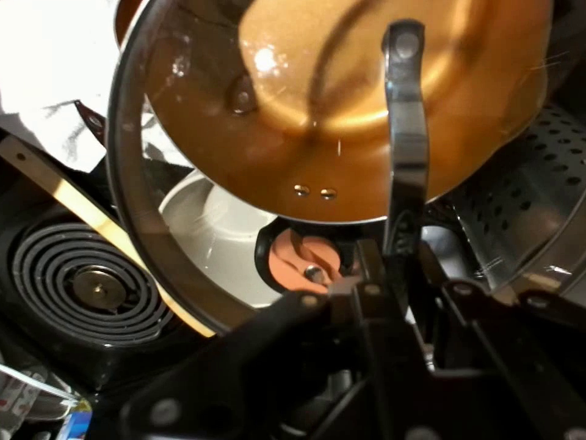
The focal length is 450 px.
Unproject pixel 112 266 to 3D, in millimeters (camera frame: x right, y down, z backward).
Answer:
(-200, 52, -505)

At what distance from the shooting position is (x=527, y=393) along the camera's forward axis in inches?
3.09

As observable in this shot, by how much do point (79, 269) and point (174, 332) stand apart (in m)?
0.139

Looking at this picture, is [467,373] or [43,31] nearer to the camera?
[467,373]

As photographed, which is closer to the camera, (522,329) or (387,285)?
(522,329)

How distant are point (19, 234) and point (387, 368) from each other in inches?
20.15

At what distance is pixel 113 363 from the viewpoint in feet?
2.025

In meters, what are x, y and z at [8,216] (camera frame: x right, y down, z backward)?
(-0.297, -0.004, -0.480)

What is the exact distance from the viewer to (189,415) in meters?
0.083

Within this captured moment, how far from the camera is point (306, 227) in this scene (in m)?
0.317

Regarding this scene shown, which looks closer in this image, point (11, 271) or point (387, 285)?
point (387, 285)

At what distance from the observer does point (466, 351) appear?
107 mm

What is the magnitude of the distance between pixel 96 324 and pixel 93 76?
0.350 m

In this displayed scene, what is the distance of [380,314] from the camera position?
4.47 inches

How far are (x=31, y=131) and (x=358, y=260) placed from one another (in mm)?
323

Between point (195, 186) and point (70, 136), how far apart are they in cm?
10.7

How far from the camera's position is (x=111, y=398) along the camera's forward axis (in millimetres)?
644

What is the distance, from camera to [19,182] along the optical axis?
1.488 ft

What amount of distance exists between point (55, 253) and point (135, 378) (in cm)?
23.0

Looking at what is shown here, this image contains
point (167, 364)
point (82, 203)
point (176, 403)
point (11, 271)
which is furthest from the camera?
point (167, 364)

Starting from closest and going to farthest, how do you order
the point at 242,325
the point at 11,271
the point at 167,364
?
the point at 242,325 → the point at 11,271 → the point at 167,364

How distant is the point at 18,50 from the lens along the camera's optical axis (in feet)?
1.033

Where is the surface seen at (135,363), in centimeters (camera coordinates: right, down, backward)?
(-21.2, 19.5, -61.5)
